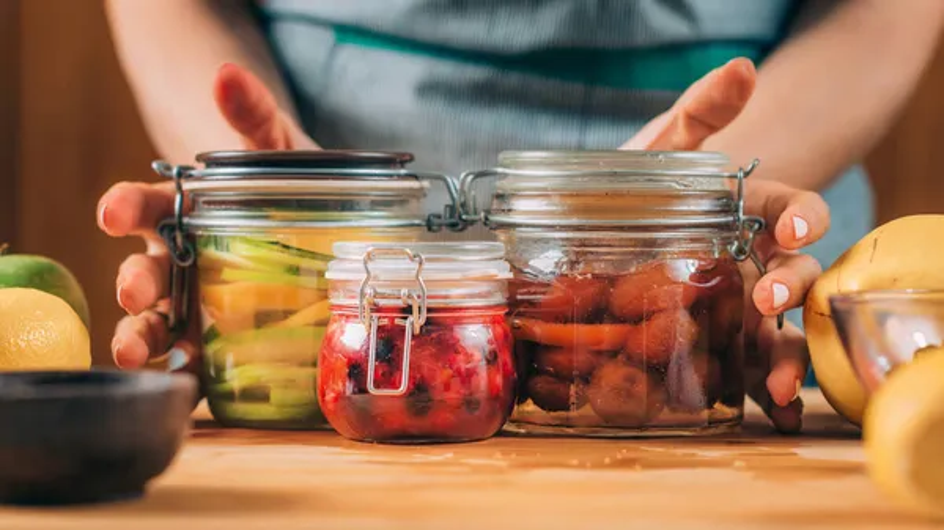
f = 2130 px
- object width the tall glass jar at pixel (623, 290): 10 cm
- the metal wire clasp at pixel (177, 250) size along longest axis: 8 cm
